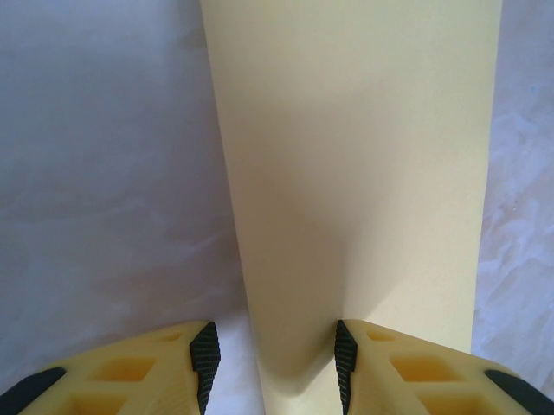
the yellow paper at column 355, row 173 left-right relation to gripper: Right.
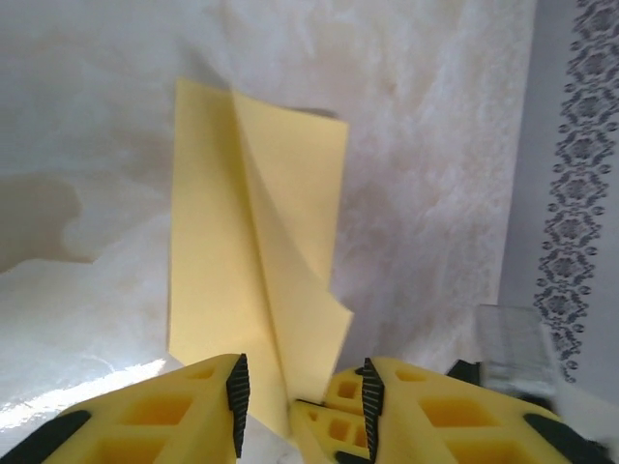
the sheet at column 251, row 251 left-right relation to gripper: Left.
